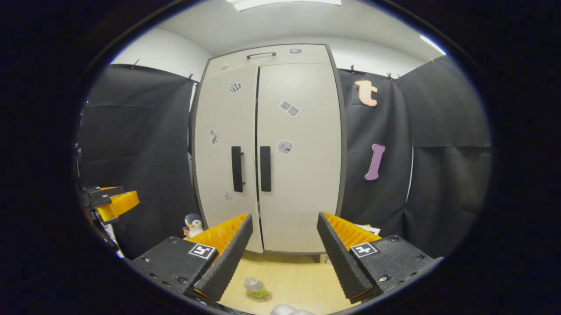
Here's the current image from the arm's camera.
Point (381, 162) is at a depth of 0.826 m.
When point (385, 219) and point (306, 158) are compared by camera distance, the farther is point (385, 219).
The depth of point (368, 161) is 0.846 m.
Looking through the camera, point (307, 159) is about 0.382 m away.
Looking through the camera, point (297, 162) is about 0.384 m away.
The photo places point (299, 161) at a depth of 0.383 m.
